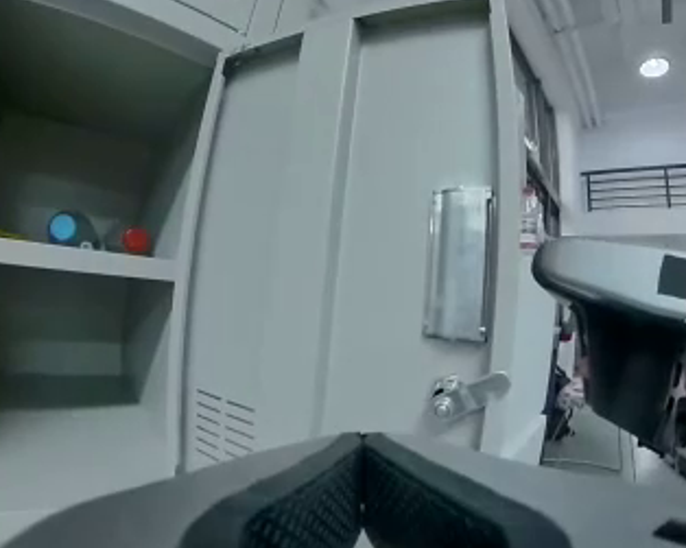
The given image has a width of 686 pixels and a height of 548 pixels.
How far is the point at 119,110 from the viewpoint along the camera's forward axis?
41.0 cm

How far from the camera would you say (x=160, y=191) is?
0.448 metres

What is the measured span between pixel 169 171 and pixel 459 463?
484 mm

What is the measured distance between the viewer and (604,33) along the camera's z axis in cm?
334.4

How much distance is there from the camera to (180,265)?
264 millimetres

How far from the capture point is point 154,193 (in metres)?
0.479

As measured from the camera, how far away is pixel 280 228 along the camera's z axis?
233 millimetres

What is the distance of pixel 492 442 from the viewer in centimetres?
15.9

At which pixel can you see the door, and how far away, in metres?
[396, 199], 0.205 metres

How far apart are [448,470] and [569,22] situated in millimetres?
5619

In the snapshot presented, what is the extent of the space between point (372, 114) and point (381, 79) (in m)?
0.030

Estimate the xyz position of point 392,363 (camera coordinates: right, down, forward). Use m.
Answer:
(0.030, 0.055, 0.196)

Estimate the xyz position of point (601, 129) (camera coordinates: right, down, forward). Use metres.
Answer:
(4.712, -2.656, 4.783)

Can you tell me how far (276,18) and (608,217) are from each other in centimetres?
640.1

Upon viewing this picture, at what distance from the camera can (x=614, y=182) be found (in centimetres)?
465.3

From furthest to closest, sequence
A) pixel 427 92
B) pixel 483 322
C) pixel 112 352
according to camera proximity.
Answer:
pixel 112 352, pixel 427 92, pixel 483 322

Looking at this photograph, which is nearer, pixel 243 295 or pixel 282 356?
pixel 282 356

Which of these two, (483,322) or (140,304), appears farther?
(140,304)
